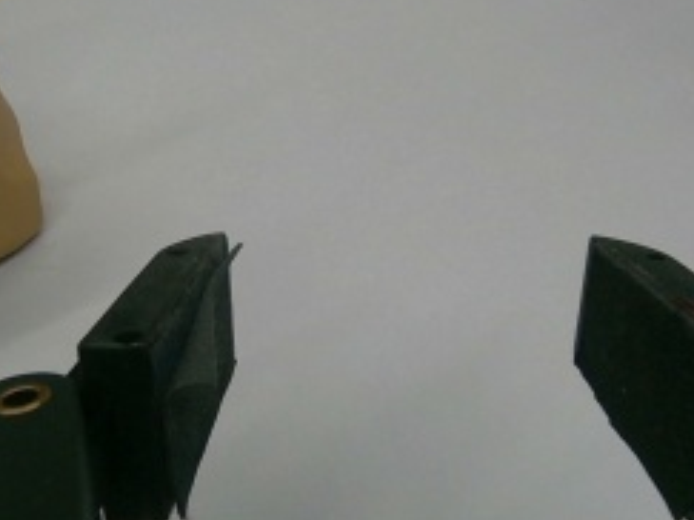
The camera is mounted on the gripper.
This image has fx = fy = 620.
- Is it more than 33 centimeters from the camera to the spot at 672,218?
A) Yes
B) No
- B)
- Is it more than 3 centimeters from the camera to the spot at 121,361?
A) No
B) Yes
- B)
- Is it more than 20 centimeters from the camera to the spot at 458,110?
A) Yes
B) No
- A)
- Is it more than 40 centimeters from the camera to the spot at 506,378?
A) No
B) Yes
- A)
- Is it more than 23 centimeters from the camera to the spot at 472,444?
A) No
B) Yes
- A)
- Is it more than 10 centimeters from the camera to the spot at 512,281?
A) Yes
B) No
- A)
